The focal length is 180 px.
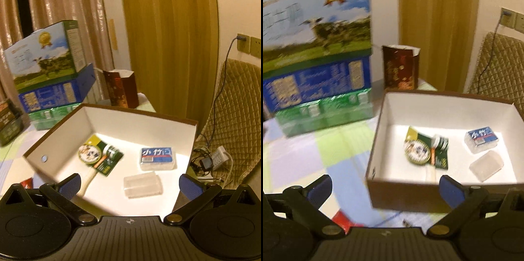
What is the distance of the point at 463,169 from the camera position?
1.310ft

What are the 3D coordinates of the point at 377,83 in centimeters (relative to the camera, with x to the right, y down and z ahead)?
(-5.7, -17.3, 65.9)

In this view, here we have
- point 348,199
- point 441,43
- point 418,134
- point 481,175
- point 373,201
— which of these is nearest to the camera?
point 373,201

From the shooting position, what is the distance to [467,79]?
1.025 meters

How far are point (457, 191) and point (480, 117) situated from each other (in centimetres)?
40.2

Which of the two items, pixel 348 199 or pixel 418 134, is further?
pixel 418 134

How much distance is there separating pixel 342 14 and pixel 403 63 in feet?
0.839

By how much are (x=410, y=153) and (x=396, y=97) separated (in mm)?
140

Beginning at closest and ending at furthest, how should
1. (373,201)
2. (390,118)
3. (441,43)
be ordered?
(373,201), (390,118), (441,43)

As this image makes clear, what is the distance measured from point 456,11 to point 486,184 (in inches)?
30.65

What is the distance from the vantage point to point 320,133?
0.480m

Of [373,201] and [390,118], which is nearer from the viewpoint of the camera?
[373,201]

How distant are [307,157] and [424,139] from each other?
0.289 m

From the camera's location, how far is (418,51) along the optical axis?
536mm

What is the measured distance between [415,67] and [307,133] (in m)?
0.375

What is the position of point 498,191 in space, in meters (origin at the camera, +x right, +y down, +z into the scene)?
(0.169, 0.096, 0.249)

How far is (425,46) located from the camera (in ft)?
2.323

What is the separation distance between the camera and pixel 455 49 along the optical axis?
0.833 m

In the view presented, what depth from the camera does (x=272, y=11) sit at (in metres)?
0.245

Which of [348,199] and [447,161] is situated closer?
[348,199]

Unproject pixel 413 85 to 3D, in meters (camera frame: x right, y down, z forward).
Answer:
(0.065, -0.142, 0.574)

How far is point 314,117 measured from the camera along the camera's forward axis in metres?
0.447

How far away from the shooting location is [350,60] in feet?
1.288
